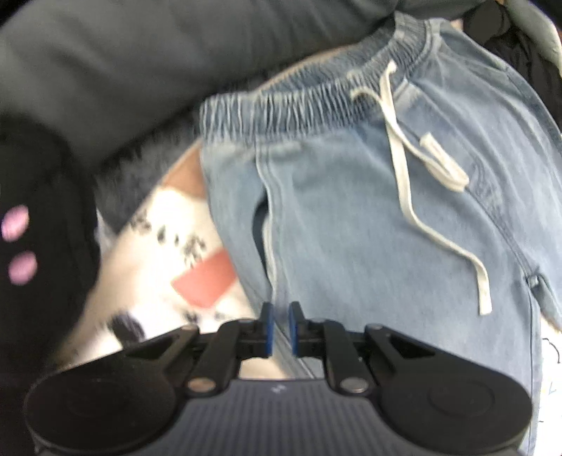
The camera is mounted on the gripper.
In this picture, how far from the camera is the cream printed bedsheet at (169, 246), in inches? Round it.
7
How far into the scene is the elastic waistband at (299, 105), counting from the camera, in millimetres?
193
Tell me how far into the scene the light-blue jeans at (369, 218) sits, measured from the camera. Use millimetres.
202
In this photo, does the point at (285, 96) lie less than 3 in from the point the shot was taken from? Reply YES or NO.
NO.
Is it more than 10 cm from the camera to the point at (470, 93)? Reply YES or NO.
YES.
